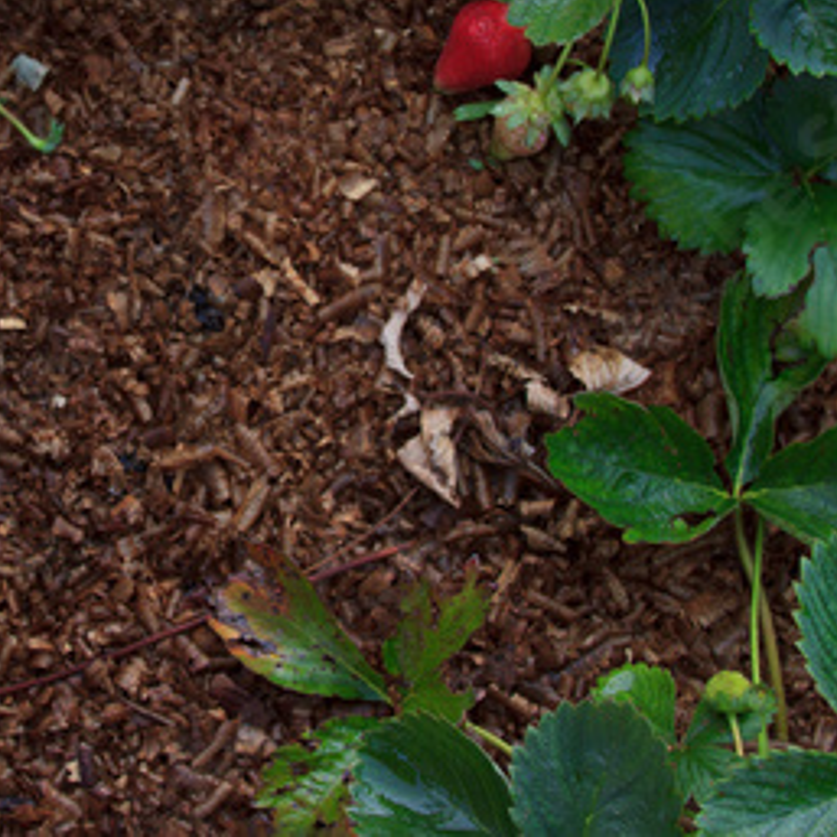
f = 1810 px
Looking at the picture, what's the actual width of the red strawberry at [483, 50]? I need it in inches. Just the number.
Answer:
1.1
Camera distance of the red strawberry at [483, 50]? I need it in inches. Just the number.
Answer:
24.3
